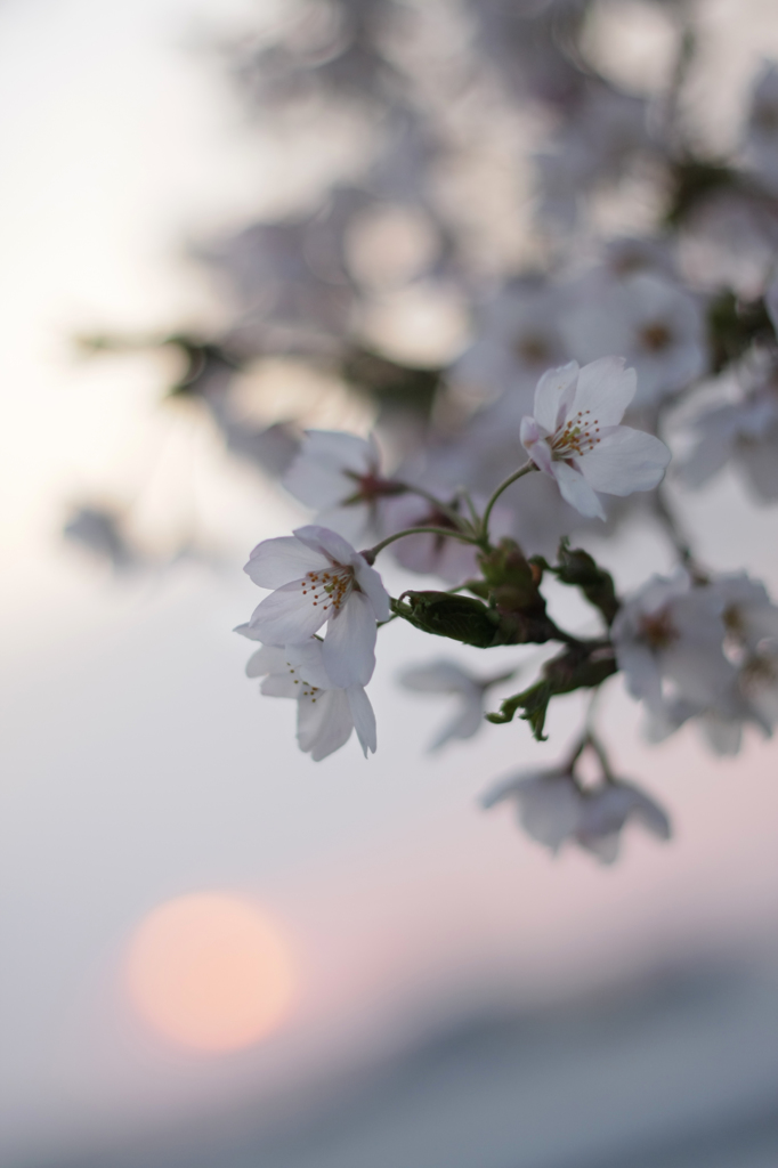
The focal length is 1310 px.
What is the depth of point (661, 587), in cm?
32.4
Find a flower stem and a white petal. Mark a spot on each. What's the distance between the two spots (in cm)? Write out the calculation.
Flower stem: pixel (416, 532), depth ≈ 30.7 cm
White petal: pixel (350, 642), depth ≈ 27.2 cm
Offset across the image ≈ 2.8 cm
Depth offset = 30.7 − 27.2 = 3.5 cm
Total distance = √(offset across the image² + depth offset²) = √(2.8² + 3.5²) = 4.5 cm
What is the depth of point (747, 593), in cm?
33.6
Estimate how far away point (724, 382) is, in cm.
41.0
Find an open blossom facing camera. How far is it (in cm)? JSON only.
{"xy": [591, 435], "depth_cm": 28.5}
